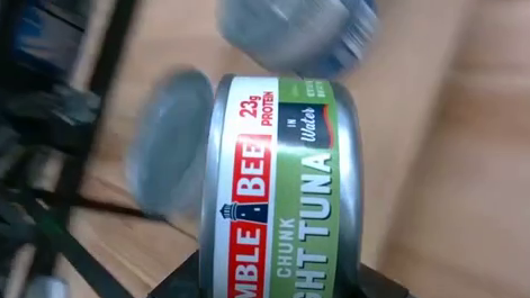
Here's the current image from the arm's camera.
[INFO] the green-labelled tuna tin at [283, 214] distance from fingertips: 3.7 centimetres
